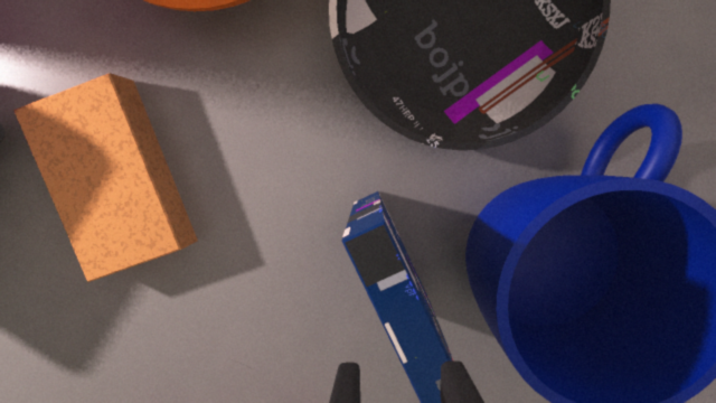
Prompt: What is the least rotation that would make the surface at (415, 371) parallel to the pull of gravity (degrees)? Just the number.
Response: 89

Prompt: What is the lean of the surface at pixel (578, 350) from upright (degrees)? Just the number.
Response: 4

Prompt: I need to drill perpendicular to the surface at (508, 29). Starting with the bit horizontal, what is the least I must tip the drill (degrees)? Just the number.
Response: 90

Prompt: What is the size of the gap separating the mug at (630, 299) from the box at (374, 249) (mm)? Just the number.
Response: 20

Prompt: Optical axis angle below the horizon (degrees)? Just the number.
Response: 83

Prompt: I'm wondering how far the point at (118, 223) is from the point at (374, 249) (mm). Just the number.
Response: 155

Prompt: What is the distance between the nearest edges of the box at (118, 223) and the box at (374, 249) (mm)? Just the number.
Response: 91

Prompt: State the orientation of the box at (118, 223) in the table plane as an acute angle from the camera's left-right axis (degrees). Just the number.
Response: 70

